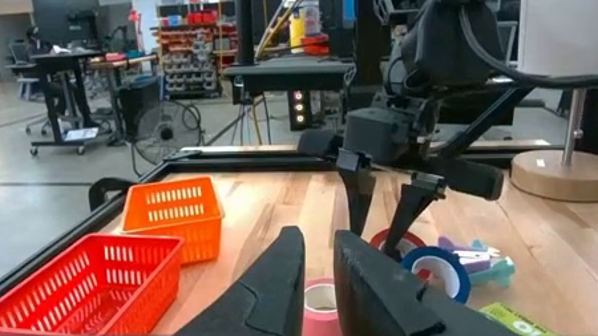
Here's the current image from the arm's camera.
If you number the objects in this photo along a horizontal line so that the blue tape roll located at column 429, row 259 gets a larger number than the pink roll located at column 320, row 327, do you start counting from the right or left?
left
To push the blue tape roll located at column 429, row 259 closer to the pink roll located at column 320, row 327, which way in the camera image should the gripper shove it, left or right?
left
